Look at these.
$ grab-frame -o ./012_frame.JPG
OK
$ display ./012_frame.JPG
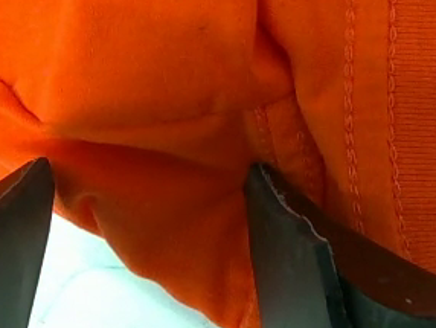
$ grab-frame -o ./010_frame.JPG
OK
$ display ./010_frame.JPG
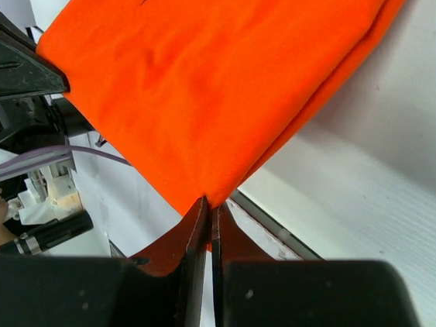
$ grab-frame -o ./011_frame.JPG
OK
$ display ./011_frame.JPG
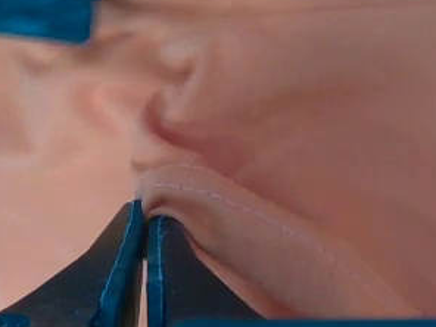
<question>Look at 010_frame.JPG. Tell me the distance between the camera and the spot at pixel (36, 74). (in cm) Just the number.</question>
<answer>22.9</answer>
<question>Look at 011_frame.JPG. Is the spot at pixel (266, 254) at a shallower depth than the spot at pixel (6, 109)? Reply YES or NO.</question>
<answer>YES</answer>
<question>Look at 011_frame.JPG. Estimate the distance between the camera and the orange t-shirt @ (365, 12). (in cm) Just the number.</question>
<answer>14.5</answer>
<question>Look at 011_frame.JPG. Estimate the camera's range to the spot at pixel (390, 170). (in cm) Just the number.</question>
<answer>15.6</answer>
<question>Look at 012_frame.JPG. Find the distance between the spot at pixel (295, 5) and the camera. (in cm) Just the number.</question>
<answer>11.9</answer>
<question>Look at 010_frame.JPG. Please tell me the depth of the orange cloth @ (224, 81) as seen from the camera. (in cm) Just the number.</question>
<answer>17.0</answer>
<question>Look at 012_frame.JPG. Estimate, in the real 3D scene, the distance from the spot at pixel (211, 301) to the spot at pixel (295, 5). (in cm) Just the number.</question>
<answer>7.9</answer>
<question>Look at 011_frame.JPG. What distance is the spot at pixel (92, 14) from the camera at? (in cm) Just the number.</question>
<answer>14.3</answer>
